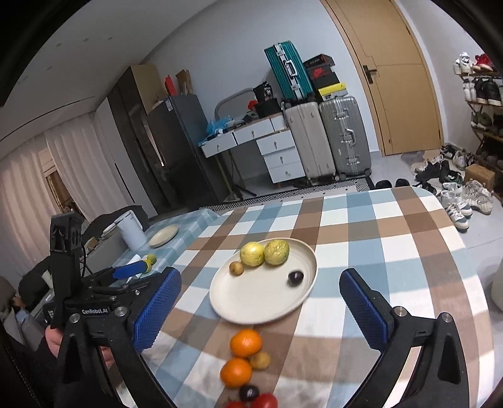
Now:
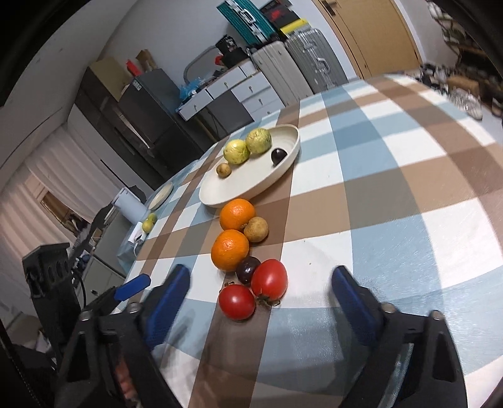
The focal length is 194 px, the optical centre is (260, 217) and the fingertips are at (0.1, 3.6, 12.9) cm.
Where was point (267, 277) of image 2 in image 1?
[264, 404]
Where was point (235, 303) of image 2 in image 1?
out of view
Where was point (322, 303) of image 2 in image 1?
out of view
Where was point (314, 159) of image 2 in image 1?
[324, 300]
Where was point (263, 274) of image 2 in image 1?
[262, 402]
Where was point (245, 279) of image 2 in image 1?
[245, 399]
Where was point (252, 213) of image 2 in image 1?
[259, 346]
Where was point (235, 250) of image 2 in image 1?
[241, 379]
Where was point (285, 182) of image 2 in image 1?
[292, 315]
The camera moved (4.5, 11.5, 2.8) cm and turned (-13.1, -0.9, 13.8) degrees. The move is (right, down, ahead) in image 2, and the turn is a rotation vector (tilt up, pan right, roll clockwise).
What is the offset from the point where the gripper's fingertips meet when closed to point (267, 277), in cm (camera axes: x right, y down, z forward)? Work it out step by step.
In image 1: (264, 404)
Lens distortion: too large to triangulate
Depth ≈ 13.9 cm
Right of the camera ≈ 0.5 cm
Down from the camera ≈ 4.5 cm
From the fingertips = (right, down, depth) - fingertips = (0.5, 4.5, 13.9) - (0.1, 3.6, 12.9) = (0.4, 0.9, 1.0) cm
Would closing now pinch that exact spot? maybe
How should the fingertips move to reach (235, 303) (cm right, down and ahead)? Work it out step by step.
In image 1: out of view, so can't triangulate
Depth ≈ 13.7 cm
Right of the camera ≈ -1.9 cm
Down from the camera ≈ 6.7 cm
From the fingertips = (right, down, depth) - fingertips = (-1.9, 6.7, 13.7) - (0.1, 3.6, 12.9) = (-2.0, 3.1, 0.8) cm
Would closing now pinch that exact spot? no
